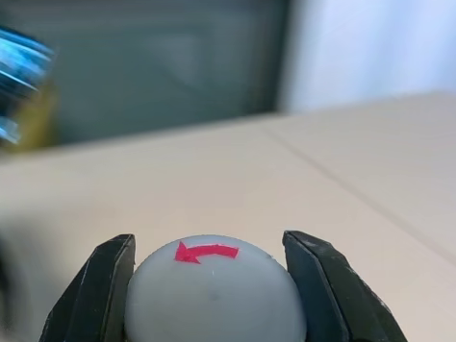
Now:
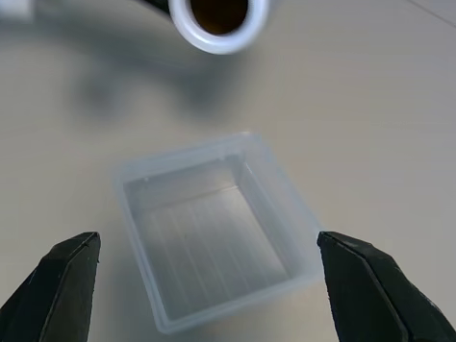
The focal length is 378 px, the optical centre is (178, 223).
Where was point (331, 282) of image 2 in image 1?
on the gripper
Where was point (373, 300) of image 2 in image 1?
on the gripper
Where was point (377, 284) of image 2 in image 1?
on the gripper
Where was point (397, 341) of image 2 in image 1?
on the gripper
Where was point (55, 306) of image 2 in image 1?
on the gripper
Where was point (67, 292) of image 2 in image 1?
on the gripper
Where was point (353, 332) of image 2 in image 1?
on the gripper
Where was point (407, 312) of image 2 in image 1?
on the gripper
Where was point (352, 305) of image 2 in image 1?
on the gripper
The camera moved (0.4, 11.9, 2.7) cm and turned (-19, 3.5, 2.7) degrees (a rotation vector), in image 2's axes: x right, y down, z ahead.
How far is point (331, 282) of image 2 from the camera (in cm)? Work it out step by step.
In image 1: it moves with the camera, so can't triangulate
Depth ≈ 11.4 cm
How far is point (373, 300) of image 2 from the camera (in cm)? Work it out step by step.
In image 1: it moves with the camera, so can't triangulate
Depth ≈ 9.0 cm
